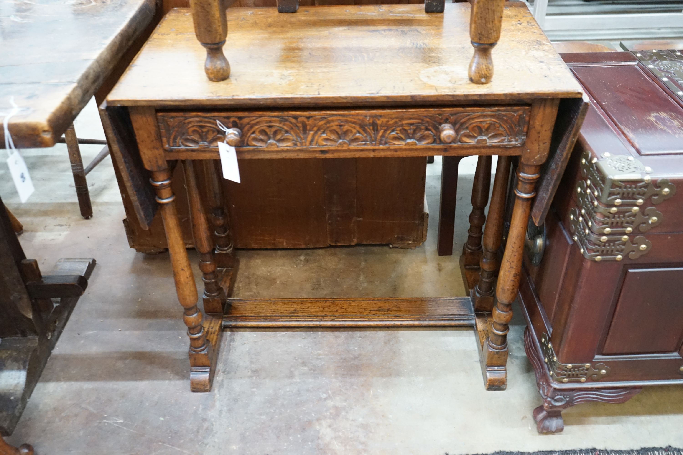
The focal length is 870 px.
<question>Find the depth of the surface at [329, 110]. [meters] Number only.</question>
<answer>1.41</answer>
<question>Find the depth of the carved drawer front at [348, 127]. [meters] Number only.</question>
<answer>1.42</answer>
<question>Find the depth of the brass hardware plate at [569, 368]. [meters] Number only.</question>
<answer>1.57</answer>
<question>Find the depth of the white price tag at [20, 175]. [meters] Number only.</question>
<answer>1.32</answer>
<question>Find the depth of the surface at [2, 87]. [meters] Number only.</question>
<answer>1.37</answer>
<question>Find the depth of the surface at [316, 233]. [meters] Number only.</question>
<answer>2.13</answer>
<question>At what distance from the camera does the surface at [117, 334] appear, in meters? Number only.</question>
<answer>1.92</answer>
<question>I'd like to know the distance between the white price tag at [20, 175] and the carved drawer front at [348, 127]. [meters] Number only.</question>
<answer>0.52</answer>
